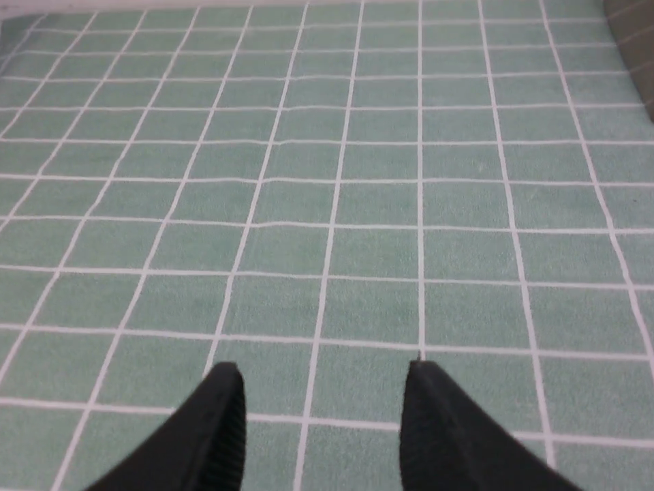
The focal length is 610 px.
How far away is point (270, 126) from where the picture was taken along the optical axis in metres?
0.415

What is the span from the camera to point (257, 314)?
300 mm

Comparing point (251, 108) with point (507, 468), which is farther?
point (251, 108)

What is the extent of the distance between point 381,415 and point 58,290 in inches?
7.11

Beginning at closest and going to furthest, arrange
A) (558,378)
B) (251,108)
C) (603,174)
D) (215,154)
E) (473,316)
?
(558,378)
(473,316)
(603,174)
(215,154)
(251,108)

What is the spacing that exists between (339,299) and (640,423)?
13.8cm

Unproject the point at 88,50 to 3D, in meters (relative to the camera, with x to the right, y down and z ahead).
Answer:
(-0.197, -0.161, 0.508)

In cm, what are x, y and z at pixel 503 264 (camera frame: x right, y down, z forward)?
(8.9, 1.0, 31.4)

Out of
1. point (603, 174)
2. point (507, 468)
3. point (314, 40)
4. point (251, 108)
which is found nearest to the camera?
point (507, 468)

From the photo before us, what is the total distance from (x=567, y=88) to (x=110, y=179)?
1.010 ft

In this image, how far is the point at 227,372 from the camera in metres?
0.108

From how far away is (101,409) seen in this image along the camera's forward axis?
0.267 metres

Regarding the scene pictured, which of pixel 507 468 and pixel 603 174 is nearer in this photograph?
pixel 507 468

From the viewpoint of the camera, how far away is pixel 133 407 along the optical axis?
0.266 m

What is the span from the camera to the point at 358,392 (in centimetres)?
26.6

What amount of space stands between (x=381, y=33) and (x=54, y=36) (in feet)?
0.921

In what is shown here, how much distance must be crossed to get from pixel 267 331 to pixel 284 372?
1.01 inches

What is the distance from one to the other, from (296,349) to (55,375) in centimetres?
11.2

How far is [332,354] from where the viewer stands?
11.04 inches

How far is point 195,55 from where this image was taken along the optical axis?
491mm

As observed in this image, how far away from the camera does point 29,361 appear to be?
287mm

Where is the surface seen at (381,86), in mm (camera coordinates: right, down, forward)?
(39, -113, 441)
